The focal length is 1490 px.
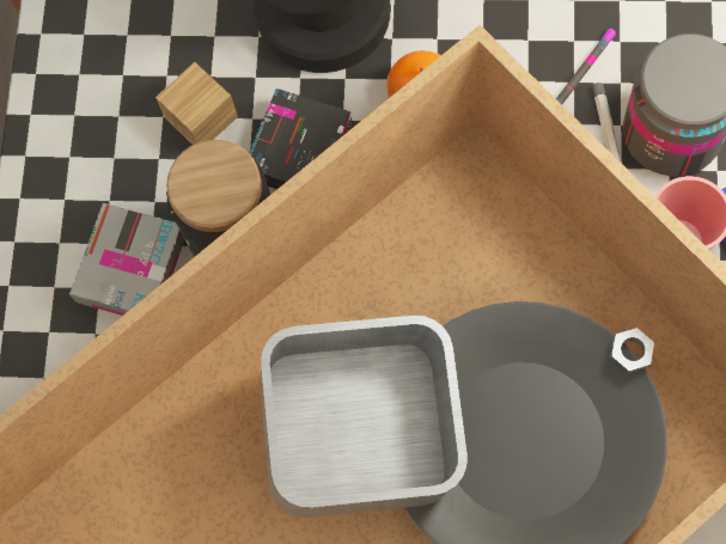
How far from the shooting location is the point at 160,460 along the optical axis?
1.274 meters

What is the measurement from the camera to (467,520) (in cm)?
123.5

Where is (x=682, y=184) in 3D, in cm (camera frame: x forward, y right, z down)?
(125.4, 26.8, -7.3)

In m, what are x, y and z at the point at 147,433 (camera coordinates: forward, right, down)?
(1.282, -0.186, 0.139)

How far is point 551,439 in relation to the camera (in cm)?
125.8

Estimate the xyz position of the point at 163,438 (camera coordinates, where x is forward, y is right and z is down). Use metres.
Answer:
(1.280, -0.172, 0.143)

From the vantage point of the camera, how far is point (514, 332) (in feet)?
4.195

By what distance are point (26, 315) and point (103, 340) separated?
0.705ft

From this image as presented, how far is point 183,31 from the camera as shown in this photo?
4.596 feet

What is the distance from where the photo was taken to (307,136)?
1.329m

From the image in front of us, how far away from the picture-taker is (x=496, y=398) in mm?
1271

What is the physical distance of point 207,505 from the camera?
1.261 meters

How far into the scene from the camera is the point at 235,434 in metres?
1.278

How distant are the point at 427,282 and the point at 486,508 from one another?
20.4cm

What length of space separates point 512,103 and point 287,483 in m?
0.365
